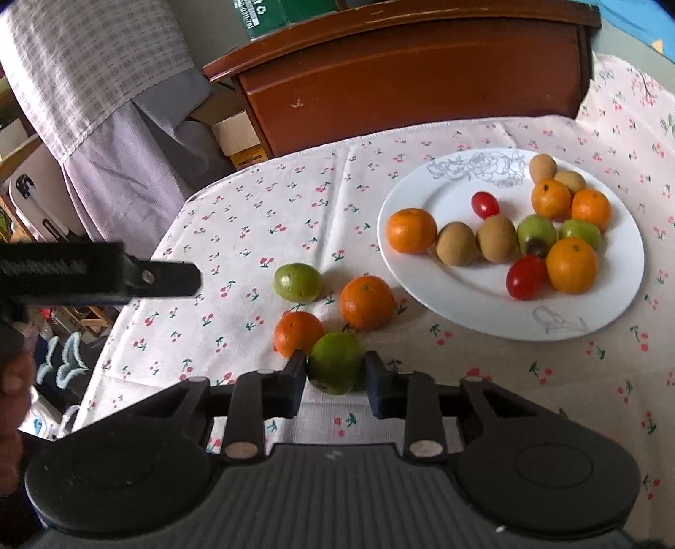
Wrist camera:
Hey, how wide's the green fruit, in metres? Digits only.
0.037
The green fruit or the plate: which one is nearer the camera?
plate
